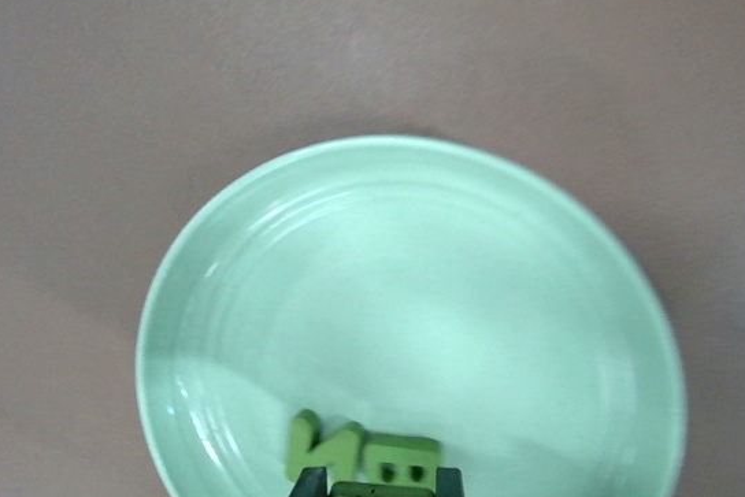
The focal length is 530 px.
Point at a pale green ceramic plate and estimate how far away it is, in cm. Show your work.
Pixel: (395, 284)
Edges: (139, 333), (677, 358)
Apparent span = √((677 − 139)² + (358 − 333)²) = 539 px
Physical span ≈ 18.8 cm
Distance from the camera = focal length × physical span / apparent span = 530 × 18.8 / 539 = 18.5 cm
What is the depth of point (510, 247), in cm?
18.8
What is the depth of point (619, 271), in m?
0.17
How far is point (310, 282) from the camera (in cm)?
20.5
